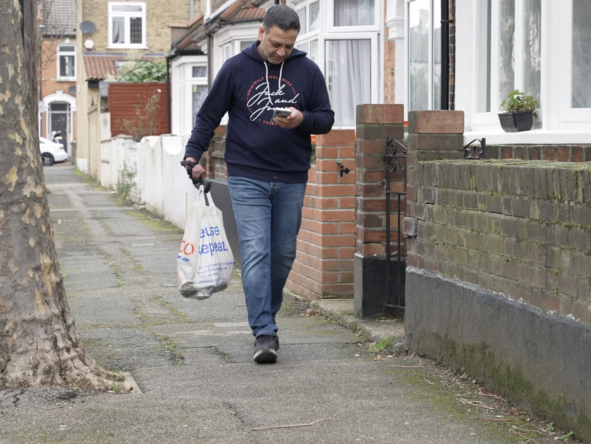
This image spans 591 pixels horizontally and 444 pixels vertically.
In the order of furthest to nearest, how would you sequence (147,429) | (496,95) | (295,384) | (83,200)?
(83,200) > (496,95) > (295,384) > (147,429)

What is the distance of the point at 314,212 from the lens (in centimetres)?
728

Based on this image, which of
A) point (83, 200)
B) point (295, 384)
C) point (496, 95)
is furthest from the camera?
point (83, 200)

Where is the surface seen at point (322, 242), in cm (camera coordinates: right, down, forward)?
(19, 15, 710)

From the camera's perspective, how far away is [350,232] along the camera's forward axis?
715 cm

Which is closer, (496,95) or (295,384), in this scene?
(295,384)

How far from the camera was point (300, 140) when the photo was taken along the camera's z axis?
17.5ft

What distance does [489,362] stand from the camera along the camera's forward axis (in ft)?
14.5

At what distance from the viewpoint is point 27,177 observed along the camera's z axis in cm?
432

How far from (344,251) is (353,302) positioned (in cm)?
55

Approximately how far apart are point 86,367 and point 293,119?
1644 millimetres

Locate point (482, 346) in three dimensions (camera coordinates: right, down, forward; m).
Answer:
(0.87, 0.57, 4.50)

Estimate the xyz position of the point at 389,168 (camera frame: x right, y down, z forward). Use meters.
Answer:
(0.60, -0.34, 6.21)

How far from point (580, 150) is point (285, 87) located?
1700 millimetres

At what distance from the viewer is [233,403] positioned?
426cm

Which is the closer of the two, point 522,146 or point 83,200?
point 522,146

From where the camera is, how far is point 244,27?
1881 centimetres

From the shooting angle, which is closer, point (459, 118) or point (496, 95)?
point (459, 118)

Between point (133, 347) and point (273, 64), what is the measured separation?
6.04 feet

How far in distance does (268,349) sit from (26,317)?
1357 mm

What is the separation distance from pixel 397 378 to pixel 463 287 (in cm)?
55

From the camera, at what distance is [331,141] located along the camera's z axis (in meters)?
7.00

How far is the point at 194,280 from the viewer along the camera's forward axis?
17.2 ft
